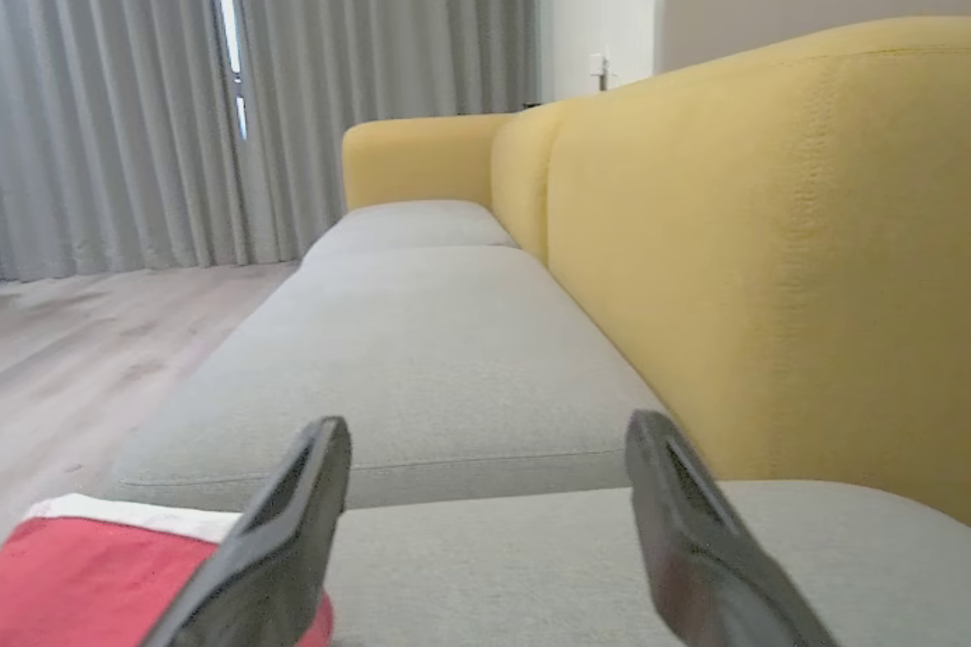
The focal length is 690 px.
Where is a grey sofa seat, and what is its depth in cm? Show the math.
Pixel: (430, 343)
Endpoints: (171, 394), (622, 359)
Size in pixels = sqrt((622 - 171)^2 + (394 - 359)^2) = 452 px
Real size ≈ 50.6 cm
Depth = focal length * real size / size in pixels = 690 * 50.6 / 452 = 77.2 cm
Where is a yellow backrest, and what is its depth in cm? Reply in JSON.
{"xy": [835, 200], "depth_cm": 52.1}
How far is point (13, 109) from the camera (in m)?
3.315
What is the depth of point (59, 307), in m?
2.872
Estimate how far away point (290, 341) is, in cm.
86.7
